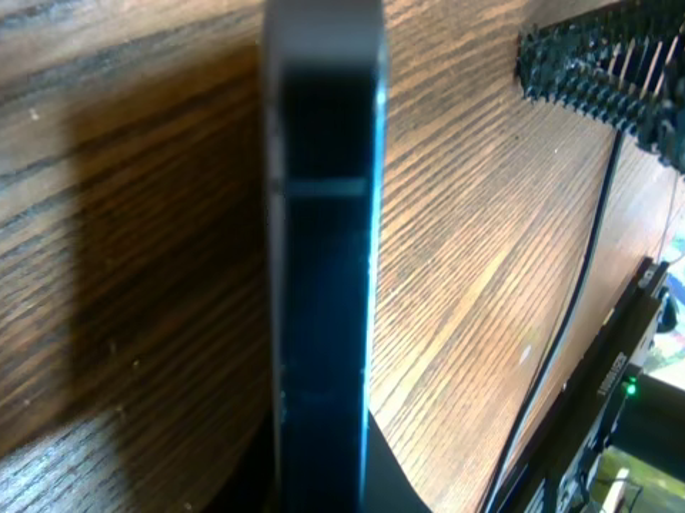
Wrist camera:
Depth order question: does the phone located at column 327, row 257 come after the surface at column 260, row 334 going away from the camera? (Y/N) -> N
Tell me which of the surface at column 562, row 121 and the surface at column 72, row 385 is more distant from the lens. Tell me briefly. -> Looks like the surface at column 562, row 121.
Find the depth of the surface at column 511, row 244. Give it in cm. No need to be exact. Answer in a sentence. -> Its depth is about 20 cm.
Work out how far the phone located at column 327, row 257 is from the surface at column 562, row 121. Give it in cm. No need to be exact. Answer in a sentence. -> The distance is about 19 cm.
Measured from the camera, is the surface at column 94, row 54 farther than the surface at column 598, row 281? (Y/N) -> N
Depth to the surface at column 22, row 486, please. Give it in cm. No need to be exact. Tell me briefly. -> Looks like 8 cm.
need distance the surface at column 94, row 54 to the surface at column 598, row 281
Give it in cm. No need to be exact. Tell me briefly. -> Just about 35 cm.
Find the real distance, not the image one, between the surface at column 22, row 486 and the surface at column 72, row 385. Give it in cm. No need to be exact. Tell me briefly. -> 2 cm or so.
